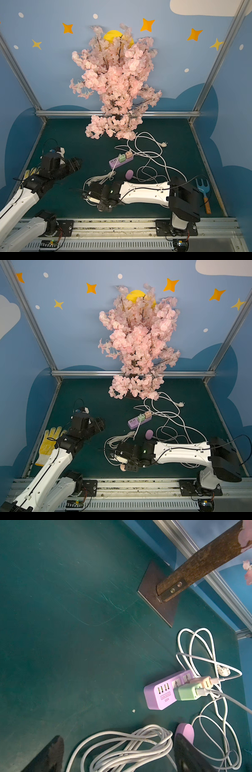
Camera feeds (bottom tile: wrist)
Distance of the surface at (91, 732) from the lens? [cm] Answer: 21.8 cm
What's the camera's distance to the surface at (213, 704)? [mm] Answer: 455 mm
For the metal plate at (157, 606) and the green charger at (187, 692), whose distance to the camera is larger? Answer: the metal plate
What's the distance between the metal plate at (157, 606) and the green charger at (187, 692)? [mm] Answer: 218 mm
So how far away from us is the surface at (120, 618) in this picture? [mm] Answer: 314 mm
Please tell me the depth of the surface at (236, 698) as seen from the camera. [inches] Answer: 22.9 in
